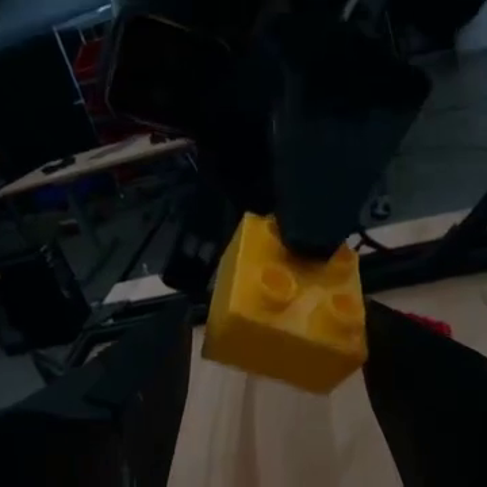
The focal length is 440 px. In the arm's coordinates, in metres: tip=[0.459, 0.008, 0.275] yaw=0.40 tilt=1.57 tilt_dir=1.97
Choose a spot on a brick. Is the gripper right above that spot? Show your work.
Brick: pixel (290, 305)
Spot straight below the gripper: (284, 323)
Offset right in the picture ~ 0.003 m
Offset up in the picture ~ -0.018 m (as if seen from straight overhead; perspective puts the point's pixel above the landing spot)
Picture right, in the arm's axes = (cos(yaw), sin(yaw)) = (cos(0.40), sin(0.40)) = (0.921, 0.389)
Picture up, in the arm's axes = (-sin(yaw), cos(yaw)) = (-0.389, 0.921)
Move = offset right * picture right + offset up * picture up = 0.003 * (0.921, 0.389) + (-0.018) * (-0.389, 0.921) = (0.010, -0.015) m
Goal = tip + move = (0.459, 0.008) + (0.010, -0.015) = (0.469, -0.007) m
Distance to move = sqrt(0.010**2 + (-0.015)**2) = 0.018 m
Lined up (within 0.02 m)? 0.018 < 0.02, so yes
